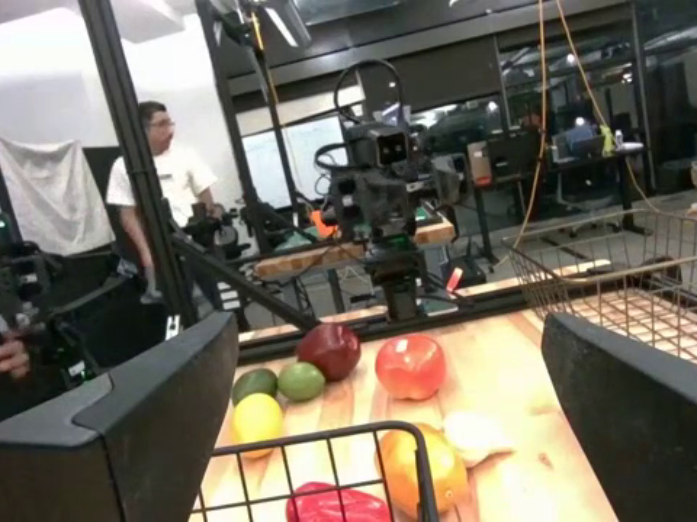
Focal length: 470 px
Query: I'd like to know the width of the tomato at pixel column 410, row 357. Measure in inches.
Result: Probably around 3.0 in.
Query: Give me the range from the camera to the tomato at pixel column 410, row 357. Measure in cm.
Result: It's roughly 52.8 cm from the lens.
